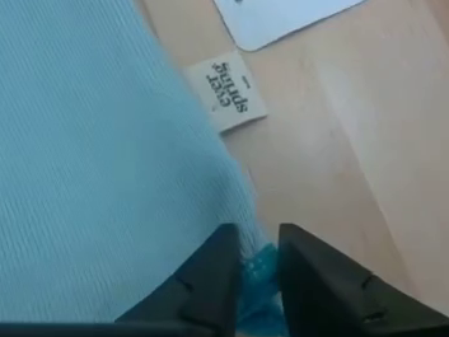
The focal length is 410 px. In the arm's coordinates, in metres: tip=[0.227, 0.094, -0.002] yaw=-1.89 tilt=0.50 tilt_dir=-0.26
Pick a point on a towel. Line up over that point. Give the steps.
Towel: at (258, 286)
Going straight down, the gripper lands at: (255, 236)
Offset right in the image ≈ 0.000 m
Offset up in the image ≈ -0.013 m
Image right, in the arm's axes = (cos(yaw), sin(yaw)) = (cos(-1.89), sin(-1.89)) = (-0.314, -0.949)
Image up, in the arm's axes = (-sin(yaw), cos(yaw)) = (0.949, -0.314)
Move = offset right × image right + offset up × image up = 0.000 × (-0.314, -0.949) + (-0.013) × (0.949, -0.314) = (-0.012, 0.004) m
Goal = tip + move = (0.227, 0.094) + (-0.012, 0.004) = (0.215, 0.098) m
Distance to move = √((-0.012)² + 0.004²) = 0.013 m
Already lined up (within 0.02 m)? 0.013 < 0.02, so yes
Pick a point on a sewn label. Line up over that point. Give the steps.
Sewn label: at (230, 93)
Going straight down, the gripper lands at: (255, 236)
Offset right in the image ≈ -0.007 m
Offset up in the image ≈ 0.045 m
Image right, in the arm's axes = (cos(yaw), sin(yaw)) = (cos(-1.89), sin(-1.89)) = (-0.314, -0.949)
Image up, in the arm's axes = (-sin(yaw), cos(yaw)) = (0.949, -0.314)
Move = offset right × image right + offset up × image up = -0.007 × (-0.314, -0.949) + 0.045 × (0.949, -0.314) = (0.045, -0.007) m
Goal = tip + move = (0.227, 0.094) + (0.045, -0.007) = (0.272, 0.087) m
Distance to move = √(0.045² + (-0.007)²) = 0.046 m
Already lined up (within 0.02 m)? 0.046 ≥ 0.02, so no
